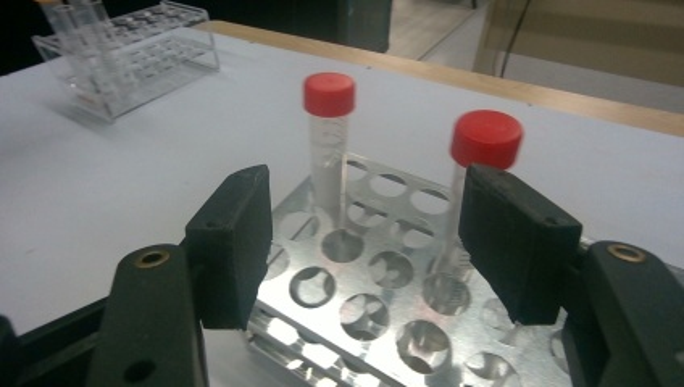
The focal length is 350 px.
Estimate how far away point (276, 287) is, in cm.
13.9
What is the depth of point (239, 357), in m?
0.190
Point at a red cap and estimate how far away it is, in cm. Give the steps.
Location: (328, 86)
Edges: (304, 95), (354, 95)
Apparent span = 354 − 304 = 50 px
Physical span ≈ 2.0 cm
Depth = focal length × physical span ÷ apparent span = 350 × 2.0 ÷ 50 = 14.0 cm
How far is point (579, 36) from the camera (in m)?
1.237
